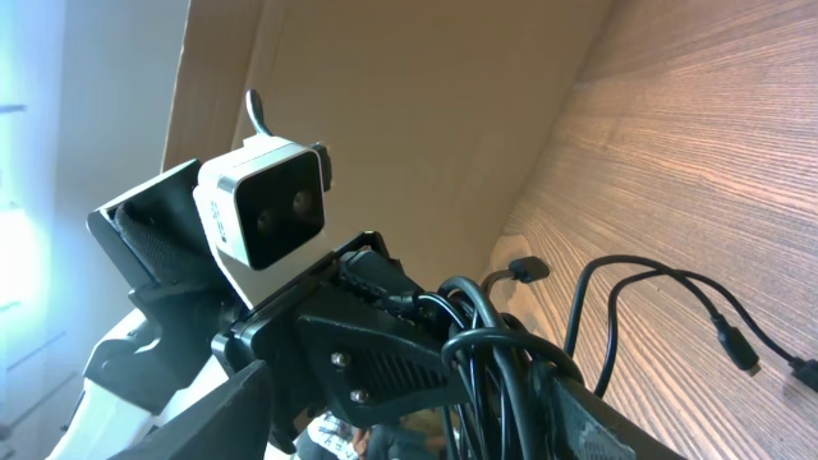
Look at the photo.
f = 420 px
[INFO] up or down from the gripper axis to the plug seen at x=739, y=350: down
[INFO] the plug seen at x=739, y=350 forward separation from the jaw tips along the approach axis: 4.9in
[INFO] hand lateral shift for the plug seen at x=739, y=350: 7.9in to the right
